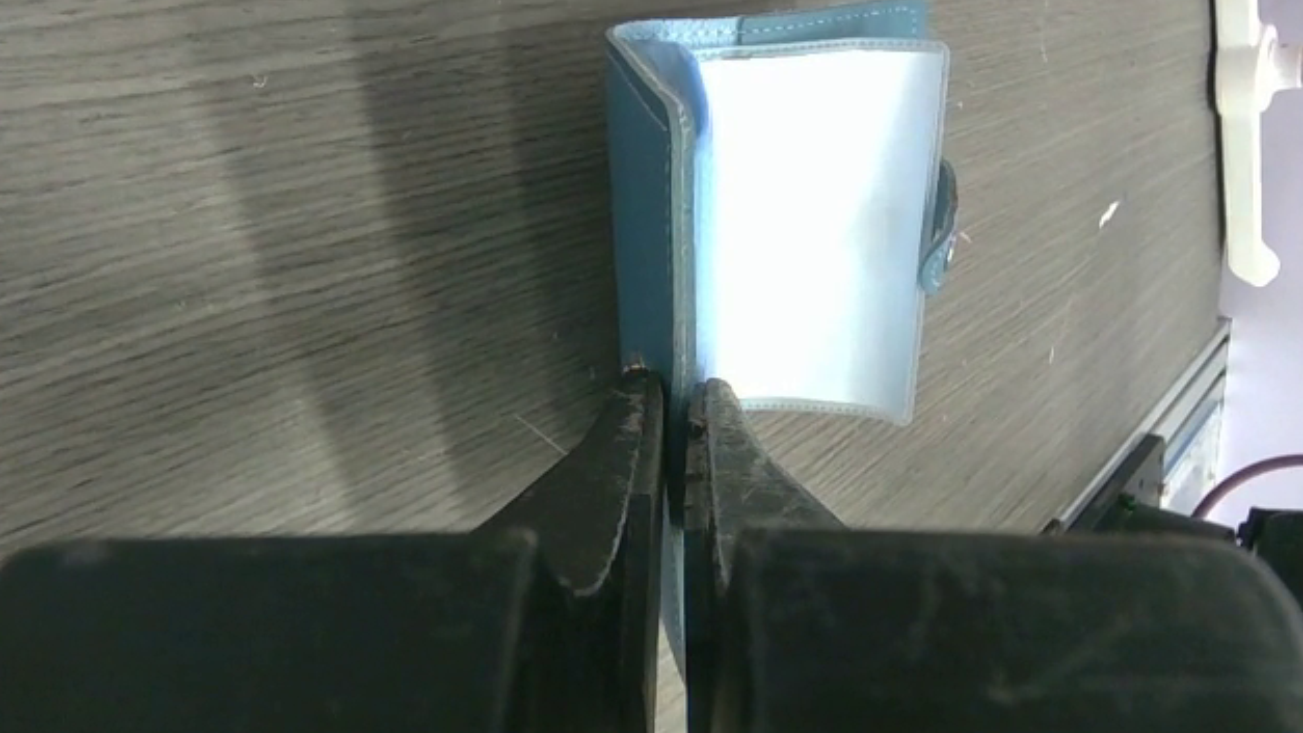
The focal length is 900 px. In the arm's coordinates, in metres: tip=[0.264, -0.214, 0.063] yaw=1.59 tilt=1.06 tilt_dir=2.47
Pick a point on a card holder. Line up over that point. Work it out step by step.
Card holder: at (784, 189)
Spot straight below the gripper: (483, 353)
Gap right in the picture ≈ 0.067 m
Gap up in the picture ≈ 0.033 m
Picture right, in the arm's axes = (cos(yaw), sin(yaw)) = (cos(1.59), sin(1.59)) = (-0.019, 1.000)
Picture up, in the arm's axes = (-sin(yaw), cos(yaw)) = (-1.000, -0.019)
Move = gap right × picture right + gap up × picture up = 0.067 × (-0.019, 1.000) + 0.033 × (-1.000, -0.019) = (-0.034, 0.066) m
Goal = tip + move = (0.264, -0.214) + (-0.034, 0.066) = (0.230, -0.148) m
Distance to move = √((-0.034)² + 0.066²) = 0.074 m
Lined up already (within 0.02 m)? 0.074 ≥ 0.02, so no
